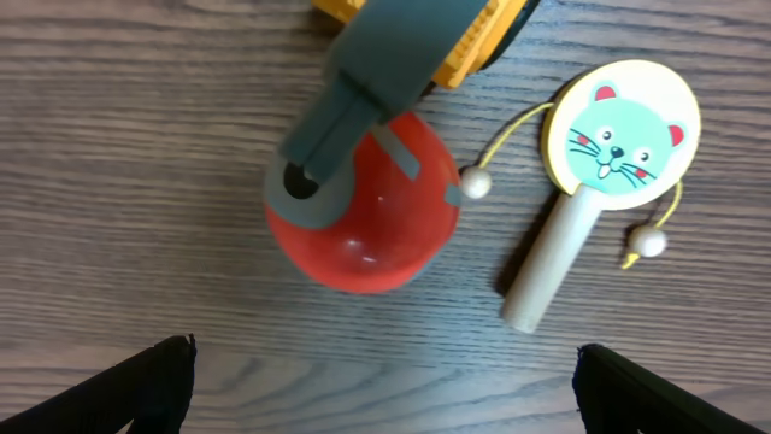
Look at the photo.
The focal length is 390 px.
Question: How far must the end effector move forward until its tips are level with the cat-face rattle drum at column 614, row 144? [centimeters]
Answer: 5.9 centimeters.

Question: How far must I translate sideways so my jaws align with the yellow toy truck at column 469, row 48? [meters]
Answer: Right: 0.020 meters.

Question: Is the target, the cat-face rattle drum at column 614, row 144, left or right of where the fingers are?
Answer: Right.

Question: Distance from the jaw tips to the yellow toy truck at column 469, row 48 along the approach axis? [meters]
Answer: 0.029 meters.

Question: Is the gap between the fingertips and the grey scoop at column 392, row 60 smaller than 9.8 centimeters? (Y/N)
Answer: Y.

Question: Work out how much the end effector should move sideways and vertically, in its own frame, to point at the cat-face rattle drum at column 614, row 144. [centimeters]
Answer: Right: 7.8 centimeters, then up: 3.7 centimeters.

